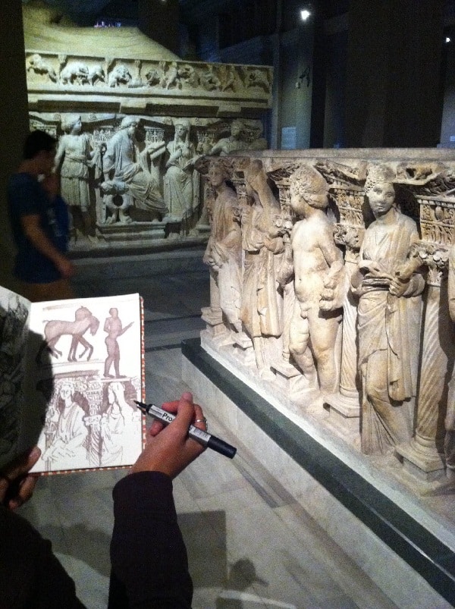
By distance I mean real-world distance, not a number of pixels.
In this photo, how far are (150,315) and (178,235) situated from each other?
10.7 feet

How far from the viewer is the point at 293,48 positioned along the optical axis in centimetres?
1513

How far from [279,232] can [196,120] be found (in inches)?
255

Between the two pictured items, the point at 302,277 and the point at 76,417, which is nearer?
the point at 76,417

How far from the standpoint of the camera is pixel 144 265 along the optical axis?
9453mm

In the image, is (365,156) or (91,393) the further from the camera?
(365,156)

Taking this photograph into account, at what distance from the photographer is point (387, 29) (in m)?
7.20

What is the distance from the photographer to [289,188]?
12.1 feet

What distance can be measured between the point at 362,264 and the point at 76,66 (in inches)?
292

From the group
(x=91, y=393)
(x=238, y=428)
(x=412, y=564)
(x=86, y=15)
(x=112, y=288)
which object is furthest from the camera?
(x=86, y=15)

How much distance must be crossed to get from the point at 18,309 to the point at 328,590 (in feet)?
6.86

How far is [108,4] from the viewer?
18953 mm

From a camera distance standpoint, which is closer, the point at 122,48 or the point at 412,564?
the point at 412,564

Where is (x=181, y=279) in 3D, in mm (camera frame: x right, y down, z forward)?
(-742, -405, 9148)

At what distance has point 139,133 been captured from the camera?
9500 mm

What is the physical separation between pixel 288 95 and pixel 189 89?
6.96 metres

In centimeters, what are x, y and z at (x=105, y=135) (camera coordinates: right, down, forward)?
(-201, -278, 929)

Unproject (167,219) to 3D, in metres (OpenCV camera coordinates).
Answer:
(-1.04, -1.48, 9.88)

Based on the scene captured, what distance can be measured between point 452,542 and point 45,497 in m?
2.37

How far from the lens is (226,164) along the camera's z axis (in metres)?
4.55

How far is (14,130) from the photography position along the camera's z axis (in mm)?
5980

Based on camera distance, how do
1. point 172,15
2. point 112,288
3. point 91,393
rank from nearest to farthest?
point 91,393, point 112,288, point 172,15

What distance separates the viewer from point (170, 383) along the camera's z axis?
5246 millimetres
